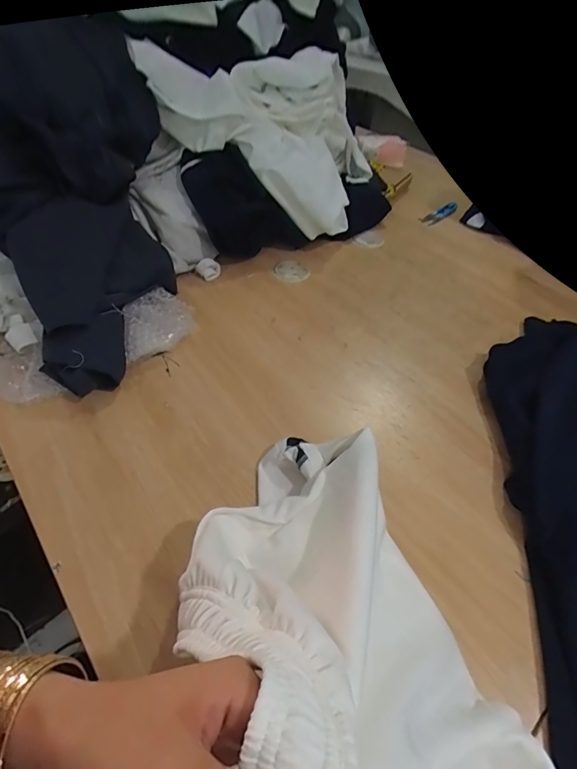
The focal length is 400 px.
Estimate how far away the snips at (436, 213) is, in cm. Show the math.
Endpoints: (422, 223), (457, 205)
Actual size ~ 8.6 cm
Size in pixels = sqrt((457 - 422)**2 + (223 - 205)**2) = 39 px
Distance = focal length * actual size / size in pixels = 400 * 8.6 / 39 = 88.2 cm
